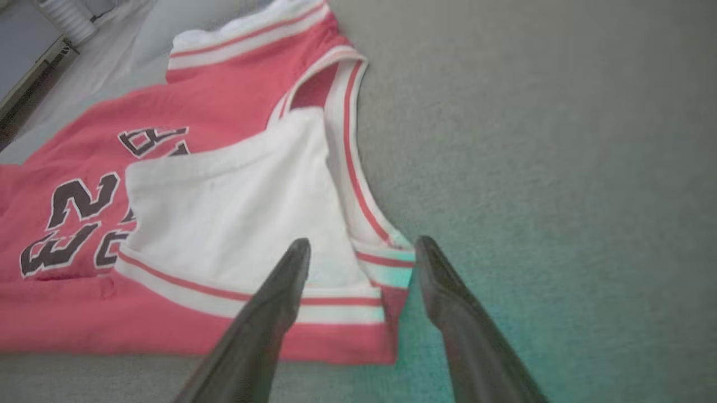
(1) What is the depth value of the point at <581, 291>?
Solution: 10.6 cm
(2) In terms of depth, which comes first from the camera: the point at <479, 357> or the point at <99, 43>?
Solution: The point at <479, 357>
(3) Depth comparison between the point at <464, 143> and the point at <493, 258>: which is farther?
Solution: The point at <464, 143>
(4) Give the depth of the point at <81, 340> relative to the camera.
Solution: 15.0 cm
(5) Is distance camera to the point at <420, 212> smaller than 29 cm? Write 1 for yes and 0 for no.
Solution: 1
